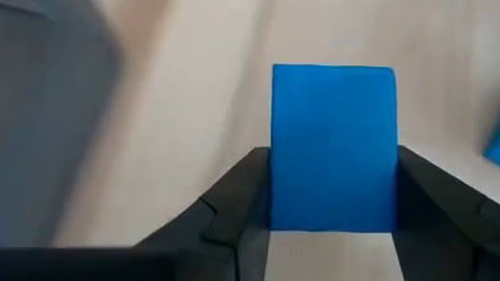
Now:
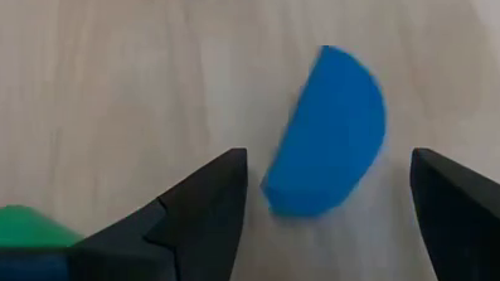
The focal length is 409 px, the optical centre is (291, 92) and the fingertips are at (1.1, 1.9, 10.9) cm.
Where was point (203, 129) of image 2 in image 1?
[465, 80]
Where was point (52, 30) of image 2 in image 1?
out of view
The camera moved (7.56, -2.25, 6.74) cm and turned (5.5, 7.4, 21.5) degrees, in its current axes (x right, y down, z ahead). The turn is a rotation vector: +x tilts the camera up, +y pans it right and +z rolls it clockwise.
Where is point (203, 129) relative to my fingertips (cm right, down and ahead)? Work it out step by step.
In image 1: (465, 80)
Lens distortion: small
With the camera's turn undone = (465, 80) rotated by (-5.5, -7.4, -21.5) degrees = (398, 68)
Parallax in x = 398 - 203 = 195 px
Pixels from centre = 398 - 291 = 107 px
Depth = (focal length * move right - pixels from centre * move ahead) / parallax = (409 * 7.56 - 107 * 6.74) / 195 = (3092.04 - 721.18) / 195 = 2370.86 / 195 = 12.2 cm
Right of the camera = (x - centre x) * depth / focal length = (203 - 291) * 12.2 / 409 = -2.6 cm
Down from the camera = (y - centre y) * depth / focal length = (129 - 92) * 12.2 / 409 = 1.1 cm
Offset = (right, down, depth) - fingertips = (-2.6, 1.1, 12.2) - (1.1, 1.9, 10.9) = (-3.7, -0.8, 1.3) cm
If I closed now, would that point be between the fingertips? maybe
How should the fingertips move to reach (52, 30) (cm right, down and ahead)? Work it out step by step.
In image 1: out of view, so can't triangulate
Estimated depth ≈ 13.7 cm
Right of the camera = (x - centre x) * depth / focal length = (52 - 291) * 13.7 / 409 = -8.0 cm
Down from the camera = (y - centre y) * depth / focal length = (30 - 92) * 13.7 / 409 = -2.1 cm
Offset = (right, down, depth) - fingertips = (-8.0, -2.1, 13.7) - (1.1, 1.9, 10.9) = (-9.1, -4.0, 2.8) cm
If I closed now, would that point be between the fingertips? no
